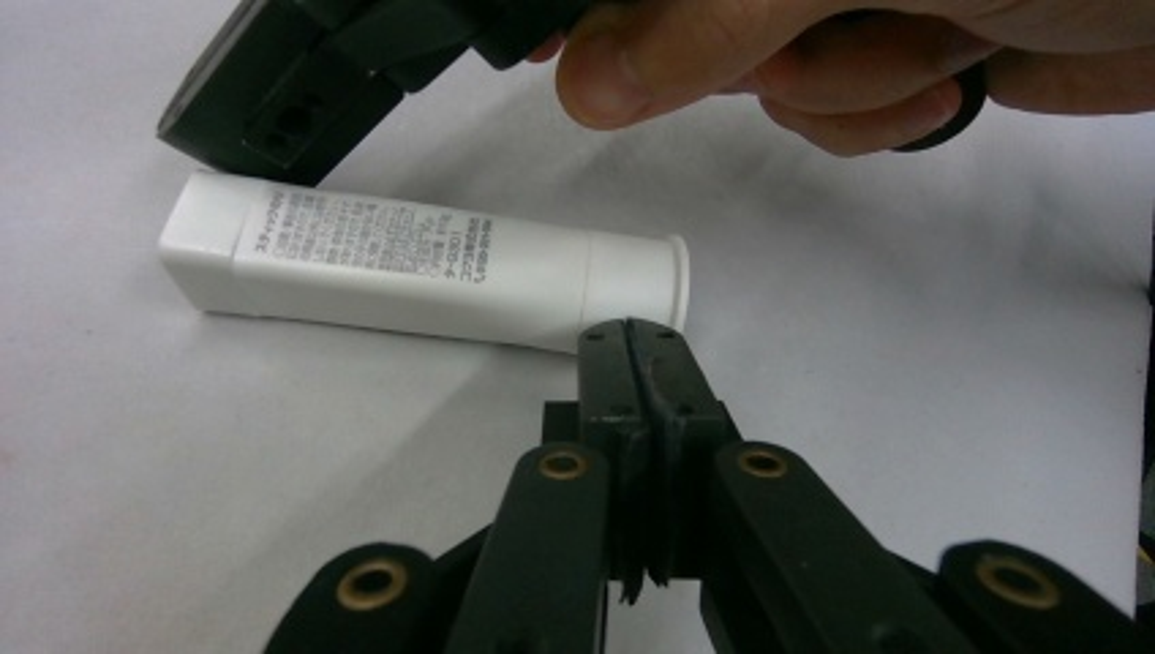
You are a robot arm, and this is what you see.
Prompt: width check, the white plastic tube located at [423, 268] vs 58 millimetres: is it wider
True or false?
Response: false

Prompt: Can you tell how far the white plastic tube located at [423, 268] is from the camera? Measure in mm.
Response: 108 millimetres, roughly.

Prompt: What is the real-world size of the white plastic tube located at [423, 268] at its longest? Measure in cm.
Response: It's about 9.3 centimetres long.

